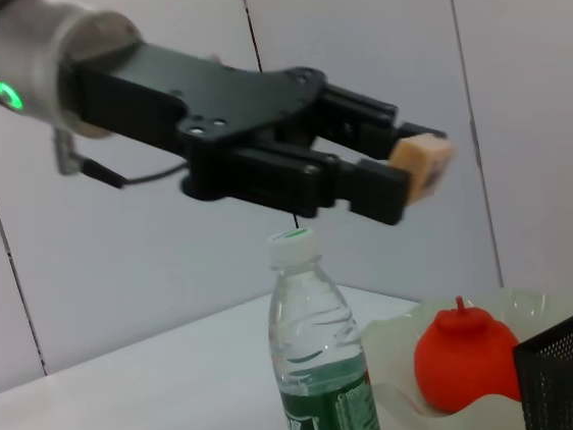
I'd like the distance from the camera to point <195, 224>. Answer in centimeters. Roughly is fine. 90 centimeters
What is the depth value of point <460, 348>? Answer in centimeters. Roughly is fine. 46 centimeters
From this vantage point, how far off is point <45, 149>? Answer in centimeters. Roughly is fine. 82 centimeters
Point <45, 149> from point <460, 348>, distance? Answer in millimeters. 595 millimeters
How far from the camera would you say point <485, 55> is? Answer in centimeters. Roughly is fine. 56 centimeters
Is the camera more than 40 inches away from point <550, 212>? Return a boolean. False
